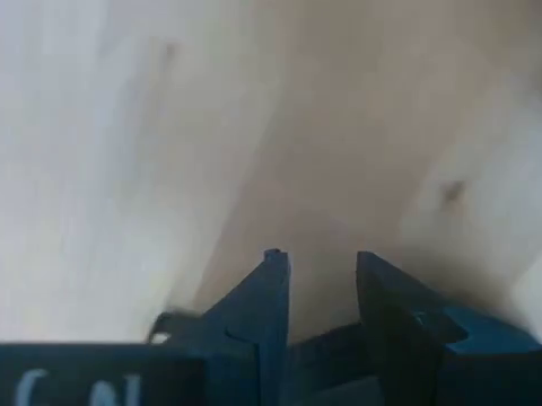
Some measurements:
Query: What distance separates the point at (x=424, y=275) from the camera?
a: 0.188 m
b: 0.121 m
c: 0.051 m
d: 0.078 m
Result: b
Query: What distance separates the point at (x=471, y=173) from the camera?
a: 0.048 m
b: 0.104 m
c: 0.223 m
Result: b
Query: What distance separates the point at (x=133, y=203) from the camera?
a: 0.180 m
b: 0.423 m
c: 0.276 m
d: 0.117 m
Result: d
Query: What distance separates the point at (x=286, y=272) from the camera?
a: 0.025 m
b: 0.046 m
c: 0.014 m
d: 0.085 m
Result: d
Query: What distance separates the point at (x=173, y=43) from the camera?
a: 0.194 m
b: 0.389 m
c: 0.097 m
d: 0.778 m
Result: c
Query: What distance separates the point at (x=431, y=56) from the camera?
a: 0.043 m
b: 0.194 m
c: 0.091 m
d: 0.020 m
Result: c
Query: I'd like the distance from the camera to the point at (x=498, y=265).
a: 0.117 m
b: 0.186 m
c: 0.473 m
d: 0.297 m
Result: a
